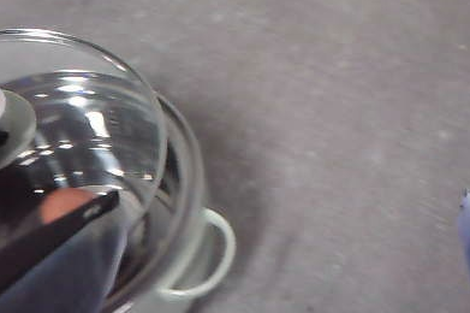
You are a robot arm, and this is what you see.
**Question:** The lid — depth? Round it. Spell it out.
**Answer:** nineteen inches

**Question:** Work out how far the brown egg at (64, 200) is from the camera's viewpoint. Round it. Spell it out.
**Answer:** eighteen inches

**Question:** Is the lid rightward of where the gripper currently is? (yes/no)
**Answer:** no

**Question:** Is the brown egg at (64, 200) left or right of the robot hand?
**Answer:** left

